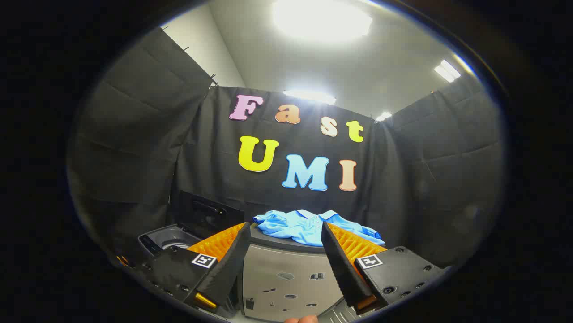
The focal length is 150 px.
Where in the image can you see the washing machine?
(168, 240)

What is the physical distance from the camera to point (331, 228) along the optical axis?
130 mm

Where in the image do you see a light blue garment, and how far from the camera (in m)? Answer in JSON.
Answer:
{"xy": [309, 226], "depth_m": 0.418}

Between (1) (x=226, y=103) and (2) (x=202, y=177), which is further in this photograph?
(1) (x=226, y=103)

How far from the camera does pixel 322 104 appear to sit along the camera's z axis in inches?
53.97

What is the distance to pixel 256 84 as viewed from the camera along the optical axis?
8.405 ft

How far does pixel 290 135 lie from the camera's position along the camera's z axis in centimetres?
124.1

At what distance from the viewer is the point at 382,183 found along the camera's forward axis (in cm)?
105.1

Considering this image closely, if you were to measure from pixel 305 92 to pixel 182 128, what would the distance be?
102.11 inches

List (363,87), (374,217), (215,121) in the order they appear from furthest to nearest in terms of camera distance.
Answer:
(363,87), (215,121), (374,217)

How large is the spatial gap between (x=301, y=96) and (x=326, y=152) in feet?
2.505

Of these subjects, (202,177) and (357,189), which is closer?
(202,177)

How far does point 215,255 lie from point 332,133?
1.377 metres

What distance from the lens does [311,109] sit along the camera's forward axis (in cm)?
132.5

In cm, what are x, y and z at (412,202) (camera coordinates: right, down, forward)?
(82.6, 26.9, 71.4)

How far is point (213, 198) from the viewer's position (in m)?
0.991

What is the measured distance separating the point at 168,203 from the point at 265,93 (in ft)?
4.659

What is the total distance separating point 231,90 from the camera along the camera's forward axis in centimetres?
120.7

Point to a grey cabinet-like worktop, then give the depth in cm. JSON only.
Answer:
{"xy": [286, 269], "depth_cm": 24.7}

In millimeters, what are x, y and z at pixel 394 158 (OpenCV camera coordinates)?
(864, -85, 998)
